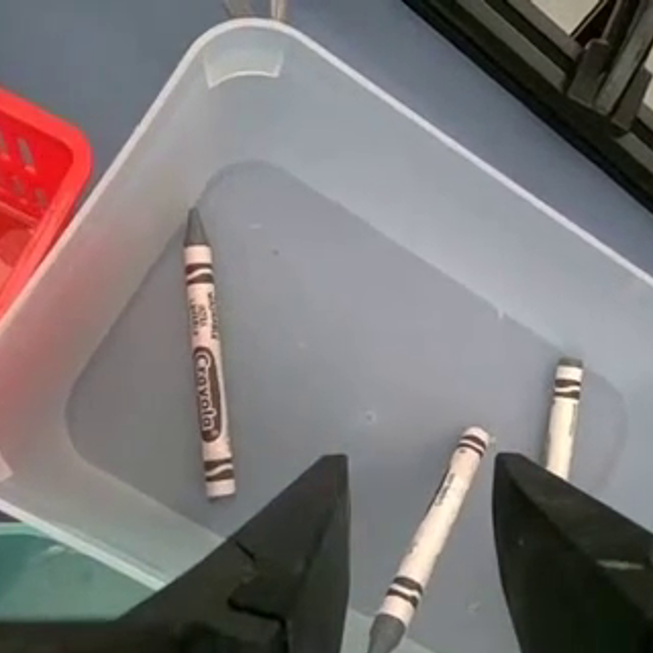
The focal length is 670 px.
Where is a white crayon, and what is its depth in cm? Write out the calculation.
Pixel: (196, 254)
Opposite edges: (191, 209), (222, 497)
Apparent size = sqrt((222 - 191)^2 + (497 - 209)^2) = 290 px
Real size: about 8.9 cm
Depth = focal length * real size / apparent size = 670 * 8.9 / 290 = 20.6 cm
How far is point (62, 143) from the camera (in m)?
0.153
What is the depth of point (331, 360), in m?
0.215
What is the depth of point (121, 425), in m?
0.200
